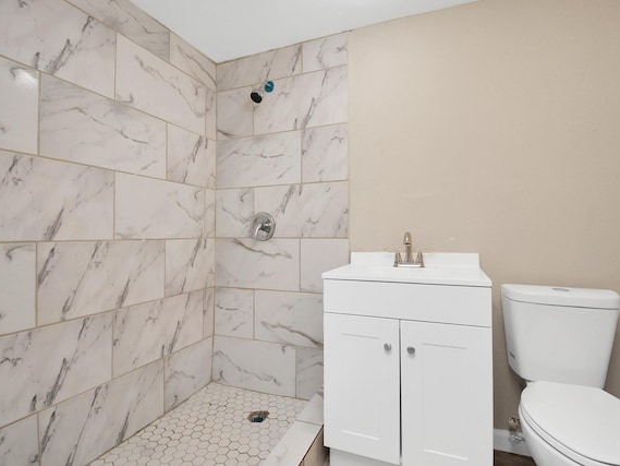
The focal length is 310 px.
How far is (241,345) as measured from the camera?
2063 mm

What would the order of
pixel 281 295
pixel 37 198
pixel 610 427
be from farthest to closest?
pixel 281 295
pixel 37 198
pixel 610 427

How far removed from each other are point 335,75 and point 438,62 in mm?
567

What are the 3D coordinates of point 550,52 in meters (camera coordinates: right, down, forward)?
(1.14, -0.85, 1.51)

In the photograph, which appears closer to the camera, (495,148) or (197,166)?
(495,148)

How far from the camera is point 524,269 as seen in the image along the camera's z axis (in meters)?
1.53

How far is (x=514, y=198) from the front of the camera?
1549 mm

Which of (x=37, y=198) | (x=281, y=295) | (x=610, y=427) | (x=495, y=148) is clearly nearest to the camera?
(x=610, y=427)

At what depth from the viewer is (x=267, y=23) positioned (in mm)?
1771

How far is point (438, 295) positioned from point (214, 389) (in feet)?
5.25

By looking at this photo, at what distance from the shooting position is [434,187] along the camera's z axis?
168 centimetres

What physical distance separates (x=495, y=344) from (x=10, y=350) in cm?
206

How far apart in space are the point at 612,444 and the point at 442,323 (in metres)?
0.54

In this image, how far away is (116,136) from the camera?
148 cm

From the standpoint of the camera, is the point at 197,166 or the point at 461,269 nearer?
the point at 461,269

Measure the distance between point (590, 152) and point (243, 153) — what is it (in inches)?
72.4

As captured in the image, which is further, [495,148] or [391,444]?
[495,148]

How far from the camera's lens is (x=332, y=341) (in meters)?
1.36

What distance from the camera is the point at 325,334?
4.53 ft

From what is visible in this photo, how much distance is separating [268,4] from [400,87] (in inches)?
32.4

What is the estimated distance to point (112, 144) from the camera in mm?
1461

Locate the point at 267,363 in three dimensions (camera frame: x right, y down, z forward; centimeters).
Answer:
(-27, 84, 199)

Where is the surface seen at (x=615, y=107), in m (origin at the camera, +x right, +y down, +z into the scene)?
(1.36, -0.56, 1.42)
